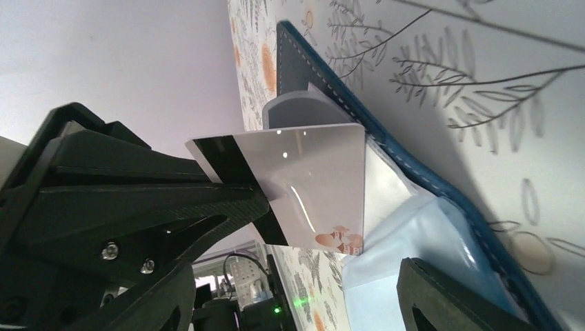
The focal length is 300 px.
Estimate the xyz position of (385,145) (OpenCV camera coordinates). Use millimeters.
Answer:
(28, -7, 89)

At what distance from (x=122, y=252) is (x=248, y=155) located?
2.79 inches

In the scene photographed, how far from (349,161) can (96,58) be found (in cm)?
48.8

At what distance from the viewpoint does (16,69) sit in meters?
0.41

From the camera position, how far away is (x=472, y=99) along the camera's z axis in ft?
0.22

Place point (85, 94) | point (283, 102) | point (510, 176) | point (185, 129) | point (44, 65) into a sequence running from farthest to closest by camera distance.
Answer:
point (185, 129) → point (85, 94) → point (44, 65) → point (283, 102) → point (510, 176)

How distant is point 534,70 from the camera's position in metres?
0.05

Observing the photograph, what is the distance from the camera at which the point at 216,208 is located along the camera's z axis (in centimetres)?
10.7

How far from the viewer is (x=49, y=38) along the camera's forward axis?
0.40 m

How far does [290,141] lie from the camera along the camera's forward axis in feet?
0.29

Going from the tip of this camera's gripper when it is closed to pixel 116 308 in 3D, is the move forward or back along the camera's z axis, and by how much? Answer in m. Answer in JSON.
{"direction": "back", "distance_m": 0.033}

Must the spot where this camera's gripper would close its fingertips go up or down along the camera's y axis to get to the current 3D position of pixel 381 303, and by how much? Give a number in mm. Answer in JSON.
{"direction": "down", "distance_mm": 24}

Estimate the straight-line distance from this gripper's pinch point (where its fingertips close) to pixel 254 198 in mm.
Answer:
31

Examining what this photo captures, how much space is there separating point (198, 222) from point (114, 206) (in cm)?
3.6

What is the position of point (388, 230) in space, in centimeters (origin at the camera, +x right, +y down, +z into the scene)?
(3.4, 2.2, 10.4)

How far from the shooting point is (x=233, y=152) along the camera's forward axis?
3.68 inches

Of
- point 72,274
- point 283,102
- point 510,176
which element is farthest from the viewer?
point 72,274

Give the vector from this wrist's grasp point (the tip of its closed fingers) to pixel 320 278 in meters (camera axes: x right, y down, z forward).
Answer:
(0.020, 0.056, 0.146)

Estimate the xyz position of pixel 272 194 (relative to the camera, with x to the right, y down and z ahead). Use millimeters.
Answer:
(-8, 10, 113)

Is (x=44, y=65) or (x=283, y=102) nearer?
(x=283, y=102)

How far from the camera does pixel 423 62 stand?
8.0cm

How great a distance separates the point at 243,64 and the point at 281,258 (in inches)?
10.92

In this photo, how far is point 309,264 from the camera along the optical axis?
27.1 centimetres

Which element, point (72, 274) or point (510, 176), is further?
point (72, 274)

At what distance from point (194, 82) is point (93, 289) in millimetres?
440

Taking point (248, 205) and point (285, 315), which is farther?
point (285, 315)

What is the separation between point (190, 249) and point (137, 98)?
0.45 metres
